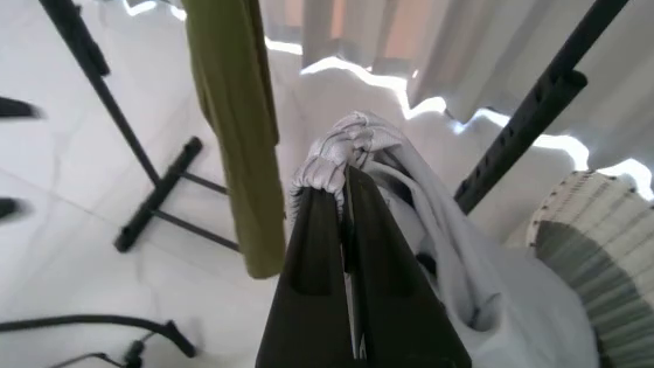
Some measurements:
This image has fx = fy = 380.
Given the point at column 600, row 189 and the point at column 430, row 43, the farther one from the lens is the point at column 430, row 43.
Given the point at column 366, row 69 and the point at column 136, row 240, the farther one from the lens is the point at column 366, row 69.
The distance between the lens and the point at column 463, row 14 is 41.7 in.
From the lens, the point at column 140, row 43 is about 56.7 in away.
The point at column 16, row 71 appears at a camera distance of 52.5 in.
